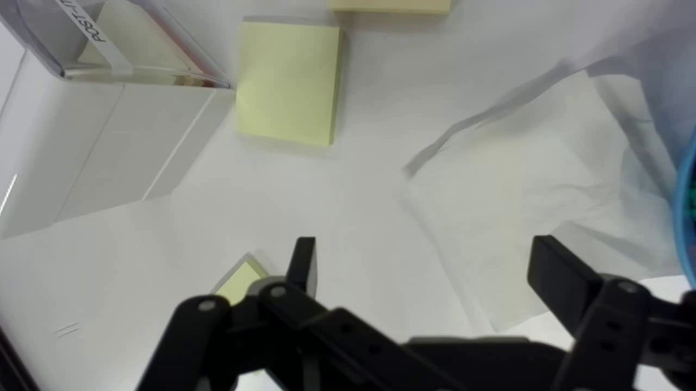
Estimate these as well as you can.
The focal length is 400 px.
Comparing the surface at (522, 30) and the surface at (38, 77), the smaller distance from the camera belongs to the surface at (38, 77).
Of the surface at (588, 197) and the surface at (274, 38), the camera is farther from the surface at (274, 38).
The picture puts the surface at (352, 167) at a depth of 285 millimeters.
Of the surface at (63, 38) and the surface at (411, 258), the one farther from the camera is the surface at (411, 258).
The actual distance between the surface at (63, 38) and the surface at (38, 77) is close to 28 millimeters.
